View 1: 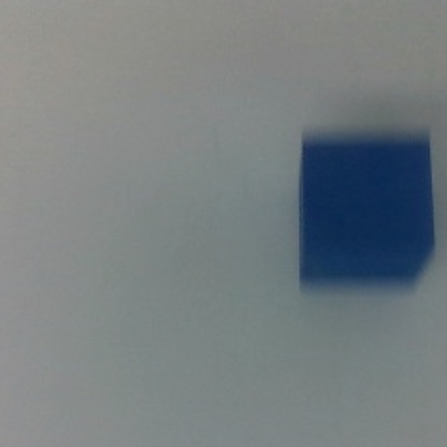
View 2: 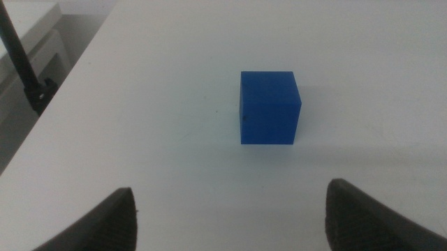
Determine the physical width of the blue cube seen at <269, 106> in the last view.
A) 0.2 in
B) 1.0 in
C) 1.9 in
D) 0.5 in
C) 1.9 in
